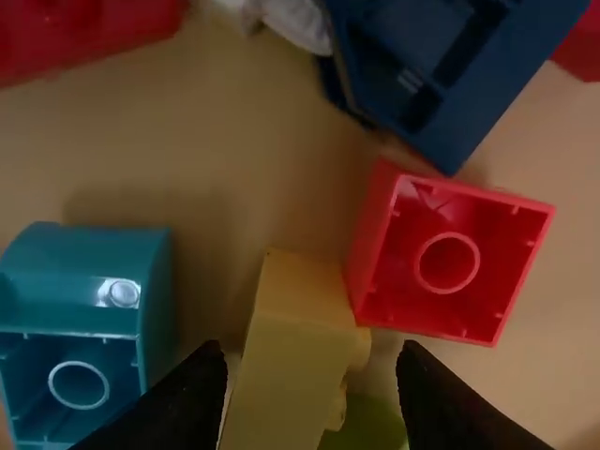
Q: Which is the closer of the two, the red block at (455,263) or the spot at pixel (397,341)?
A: red block at (455,263)
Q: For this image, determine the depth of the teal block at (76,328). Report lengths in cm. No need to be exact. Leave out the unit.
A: 7
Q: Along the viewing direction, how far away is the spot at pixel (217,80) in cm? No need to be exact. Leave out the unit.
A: 8
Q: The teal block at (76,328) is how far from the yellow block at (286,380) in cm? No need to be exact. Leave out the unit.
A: 4
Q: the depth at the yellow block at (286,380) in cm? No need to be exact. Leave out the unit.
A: 7
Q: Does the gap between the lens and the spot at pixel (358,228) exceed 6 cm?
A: yes
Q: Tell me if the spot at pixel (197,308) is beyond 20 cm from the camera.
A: no
